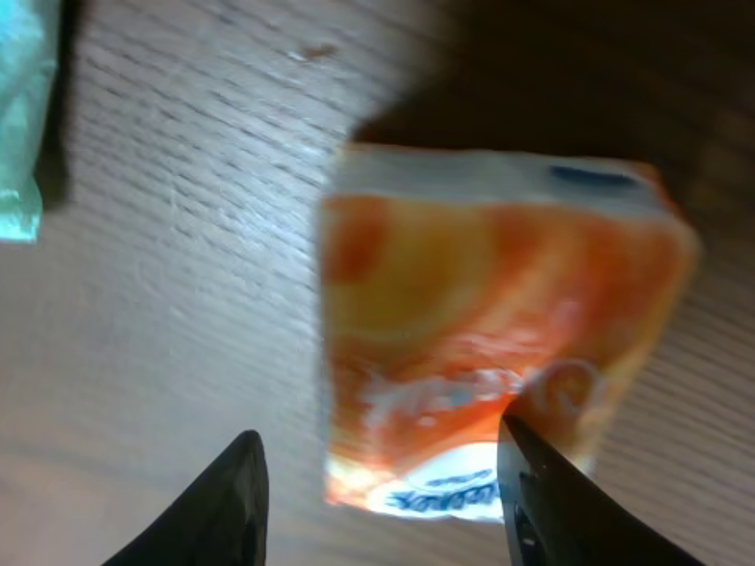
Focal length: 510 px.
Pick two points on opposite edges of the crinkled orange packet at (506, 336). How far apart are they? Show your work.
Physical size ~ 5.4 cm
Endpoints: (323, 328), (653, 344)
Size in the image = sqrt((653 - 323)**2 + (344 - 328)**2) = 330 px
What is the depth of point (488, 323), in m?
0.080
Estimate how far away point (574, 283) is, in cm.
7.6
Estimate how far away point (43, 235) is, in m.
0.116
